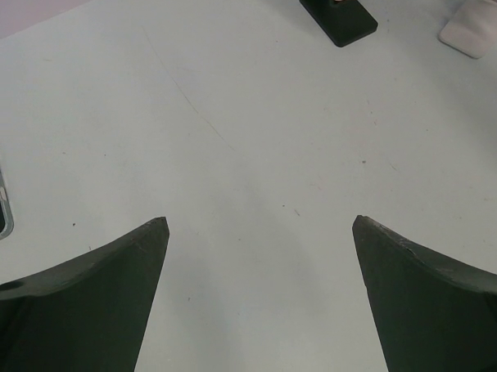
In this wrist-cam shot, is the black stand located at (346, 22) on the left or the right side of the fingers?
Right.
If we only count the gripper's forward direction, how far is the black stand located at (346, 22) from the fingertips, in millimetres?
Approximately 384 millimetres.
